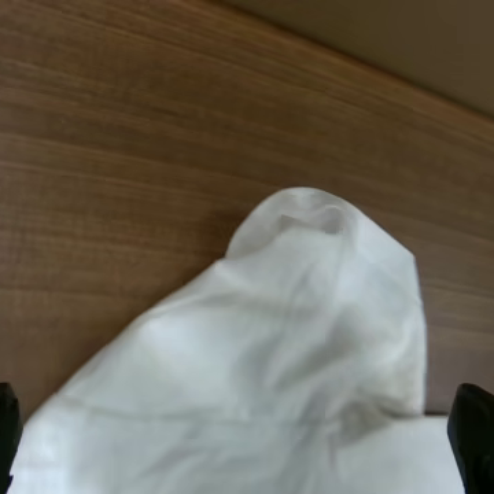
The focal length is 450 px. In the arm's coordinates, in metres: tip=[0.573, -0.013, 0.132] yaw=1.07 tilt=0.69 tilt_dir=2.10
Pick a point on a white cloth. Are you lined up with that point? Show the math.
White cloth: pixel (251, 393)
Where the gripper would land if lowered straight down: (127, 344)
Error right in the picture ≈ 0.070 m
Error up in the picture ≈ -0.029 m
Picture right, in the arm's axes = (cos(yaw), sin(yaw)) = (cos(1.07), sin(1.07)) = (0.480, 0.877)
Picture up, in the arm's axes = (-sin(yaw), cos(yaw)) = (-0.877, 0.480)
Move = error right × picture right + error up × picture up = 0.070 × (0.480, 0.877) + (-0.029) × (-0.877, 0.480) = (0.059, 0.047) m
Target = tip + move = (0.573, -0.013) + (0.059, 0.047) = (0.632, 0.034) m
Length of the move = √(0.059² + 0.047²) = 0.075 m
Lined up (within 0.02 m)? 0.075 ≥ 0.02, so no
